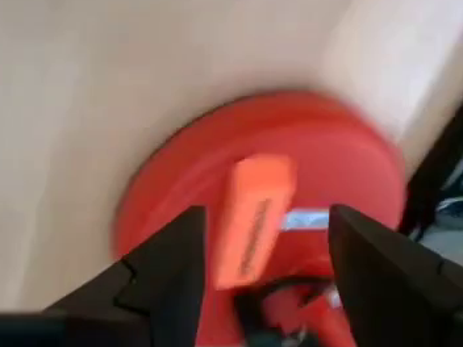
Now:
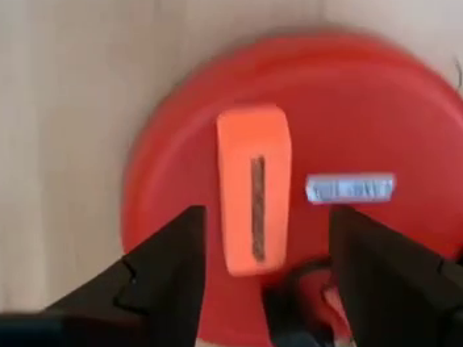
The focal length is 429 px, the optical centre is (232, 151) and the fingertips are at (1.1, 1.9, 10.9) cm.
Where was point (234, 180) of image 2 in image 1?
[242, 212]
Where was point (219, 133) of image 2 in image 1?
[237, 172]
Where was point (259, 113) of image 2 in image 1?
[273, 162]
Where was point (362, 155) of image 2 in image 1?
[329, 197]
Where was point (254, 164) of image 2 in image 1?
[261, 201]
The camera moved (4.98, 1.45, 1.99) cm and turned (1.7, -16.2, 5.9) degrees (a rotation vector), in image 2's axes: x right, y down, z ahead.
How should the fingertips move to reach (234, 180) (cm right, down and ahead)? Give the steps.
Match in image 1: (242, 212)
Lens distortion: small
Without the rotation = (242, 212) rotated by (-1.7, 16.2, -5.9) degrees = (375, 221)
Shift in x = 375 - 234 = 141 px
Pixels from centre = 375 - 232 = 143 px
Depth = (focal length * move right - pixels from centre * move ahead) / shift = (429 * 4.98 - 143 * 1.99) / 141 = (2136.42 - 284.57) / 141 = 1851.85 / 141 = 13.1 cm
Right of the camera = (x - centre x) * depth / focal length = (234 - 232) * 13.1 / 429 = 0.1 cm
Down from the camera = (y - centre y) * depth / focal length = (180 - 151) * 13.1 / 429 = 0.9 cm
Offset = (right, down, depth) - fingertips = (0.1, 0.9, 13.1) - (1.1, 1.9, 10.9) = (-1.0, -1.0, 2.2) cm
If I closed now, would that point be between the fingertips? no
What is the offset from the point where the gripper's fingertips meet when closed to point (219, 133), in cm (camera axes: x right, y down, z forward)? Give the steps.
Match in image 1: (237, 172)
Lens distortion: small
Without the rotation = (237, 172) rotated by (-1.7, 16.2, -5.9) degrees = (365, 179)
Shift in x = 365 - 219 = 146 px
Pixels from centre = 365 - 232 = 133 px
Depth = (focal length * move right - pixels from centre * move ahead) / shift = (429 * 4.98 - 133 * 1.99) / 146 = (2136.42 - 264.67) / 146 = 1871.75 / 146 = 12.8 cm
Right of the camera = (x - centre x) * depth / focal length = (219 - 232) * 12.8 / 429 = -0.4 cm
Down from the camera = (y - centre y) * depth / focal length = (133 - 151) * 12.8 / 429 = -0.5 cm
Offset = (right, down, depth) - fingertips = (-0.4, -0.5, 12.8) - (1.1, 1.9, 10.9) = (-1.5, -2.4, 1.9) cm
If I closed now, would that point be between the fingertips? no
